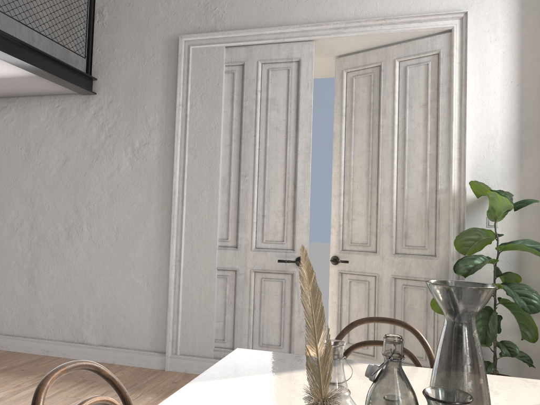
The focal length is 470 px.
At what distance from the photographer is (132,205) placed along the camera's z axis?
424cm

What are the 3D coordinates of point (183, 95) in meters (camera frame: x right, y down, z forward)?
(-0.77, -0.95, 4.17)

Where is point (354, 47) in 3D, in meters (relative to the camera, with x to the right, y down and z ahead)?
(0.73, -1.33, 4.05)

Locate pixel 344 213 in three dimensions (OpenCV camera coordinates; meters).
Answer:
(0.65, 0.10, 4.12)

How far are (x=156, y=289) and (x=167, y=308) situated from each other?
0.63ft

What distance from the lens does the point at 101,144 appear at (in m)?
4.37

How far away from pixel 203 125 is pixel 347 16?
59.0 inches

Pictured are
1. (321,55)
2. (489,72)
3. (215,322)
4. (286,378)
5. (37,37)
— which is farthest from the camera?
(37,37)

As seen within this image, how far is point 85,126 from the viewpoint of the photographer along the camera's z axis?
14.5 ft

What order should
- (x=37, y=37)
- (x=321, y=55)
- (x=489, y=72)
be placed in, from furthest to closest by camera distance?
(x=37, y=37) → (x=321, y=55) → (x=489, y=72)

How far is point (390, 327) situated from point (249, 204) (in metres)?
1.52

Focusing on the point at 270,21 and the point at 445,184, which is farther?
the point at 270,21

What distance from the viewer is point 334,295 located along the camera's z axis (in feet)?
13.5

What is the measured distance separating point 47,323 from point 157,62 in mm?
2634

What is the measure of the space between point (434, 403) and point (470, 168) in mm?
3208

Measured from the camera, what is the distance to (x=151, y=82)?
427 centimetres

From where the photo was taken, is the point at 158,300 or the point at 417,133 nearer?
the point at 417,133

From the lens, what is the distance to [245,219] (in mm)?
3972

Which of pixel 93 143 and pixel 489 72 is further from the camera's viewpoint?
pixel 93 143

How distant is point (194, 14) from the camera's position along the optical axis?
4195 mm

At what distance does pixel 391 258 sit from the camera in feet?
12.5

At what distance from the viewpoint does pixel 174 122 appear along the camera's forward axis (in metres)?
4.18

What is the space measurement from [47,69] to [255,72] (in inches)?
67.2
